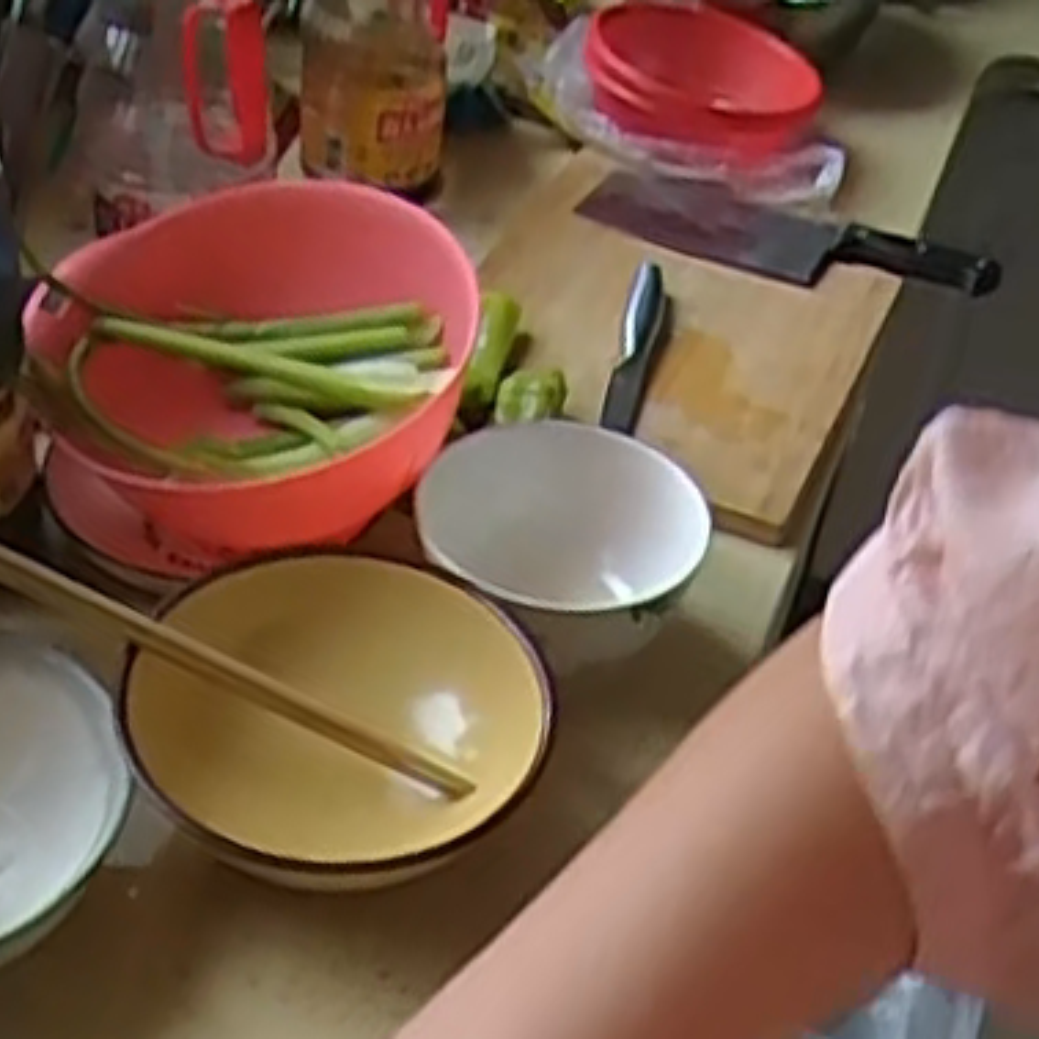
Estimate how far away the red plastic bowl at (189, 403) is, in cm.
83.9
